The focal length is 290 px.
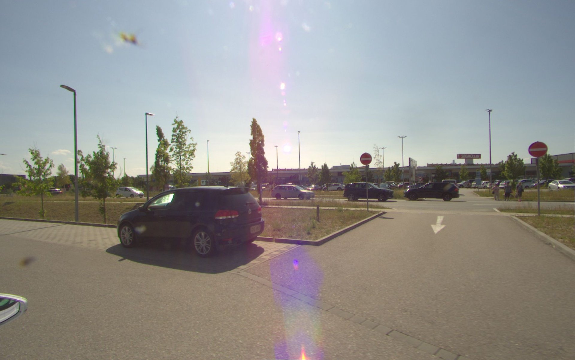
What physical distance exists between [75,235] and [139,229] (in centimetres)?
411

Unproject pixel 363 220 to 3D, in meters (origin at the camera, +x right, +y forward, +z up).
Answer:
(2.86, 11.11, -1.28)

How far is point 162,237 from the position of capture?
6.89 m

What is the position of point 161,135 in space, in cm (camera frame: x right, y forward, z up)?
(-1242, 2895, 475)

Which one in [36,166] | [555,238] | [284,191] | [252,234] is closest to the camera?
[252,234]

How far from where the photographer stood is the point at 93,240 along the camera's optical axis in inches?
336

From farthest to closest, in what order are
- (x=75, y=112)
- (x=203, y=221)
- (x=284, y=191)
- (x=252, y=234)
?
(x=284, y=191) → (x=75, y=112) → (x=252, y=234) → (x=203, y=221)

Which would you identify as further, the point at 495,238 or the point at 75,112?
the point at 75,112

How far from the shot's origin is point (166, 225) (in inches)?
266

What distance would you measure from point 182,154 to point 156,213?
1002 centimetres

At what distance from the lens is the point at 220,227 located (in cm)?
613

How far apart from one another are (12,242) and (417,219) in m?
13.5

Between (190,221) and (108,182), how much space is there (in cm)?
1631

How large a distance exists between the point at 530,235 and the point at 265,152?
18373 mm

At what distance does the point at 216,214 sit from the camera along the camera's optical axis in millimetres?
6332

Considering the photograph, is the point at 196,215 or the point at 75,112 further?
the point at 75,112

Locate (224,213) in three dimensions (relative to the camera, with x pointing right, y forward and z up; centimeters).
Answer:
(-136, 634, -57)

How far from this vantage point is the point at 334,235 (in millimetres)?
8221

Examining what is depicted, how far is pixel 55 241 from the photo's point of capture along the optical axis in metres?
8.63

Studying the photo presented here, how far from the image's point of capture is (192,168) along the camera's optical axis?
51.4 ft

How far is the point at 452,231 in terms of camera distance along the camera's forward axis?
909 centimetres

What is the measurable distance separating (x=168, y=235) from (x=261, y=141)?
17780 millimetres

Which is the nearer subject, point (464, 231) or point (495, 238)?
point (495, 238)
